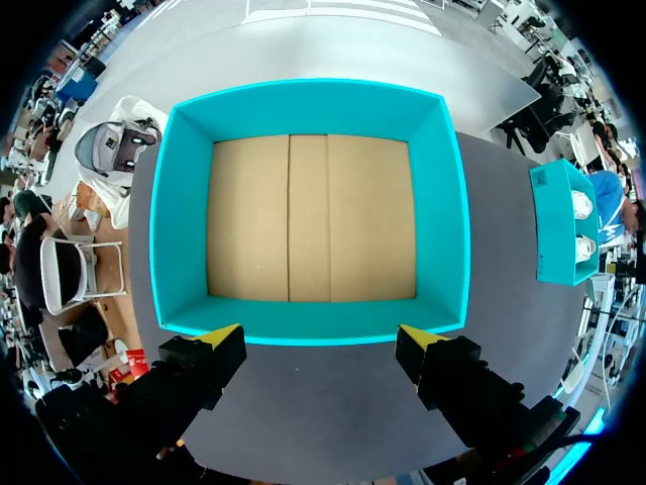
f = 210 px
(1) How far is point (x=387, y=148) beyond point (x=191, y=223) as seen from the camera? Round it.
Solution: About 2 in
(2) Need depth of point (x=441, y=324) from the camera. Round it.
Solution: About 8 in
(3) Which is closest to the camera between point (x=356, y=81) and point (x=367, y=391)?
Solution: Point (x=356, y=81)
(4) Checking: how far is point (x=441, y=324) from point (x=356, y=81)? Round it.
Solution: About 12 in
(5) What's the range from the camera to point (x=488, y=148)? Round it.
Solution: About 13 in
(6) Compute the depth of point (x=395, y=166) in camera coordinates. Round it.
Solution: About 13 in
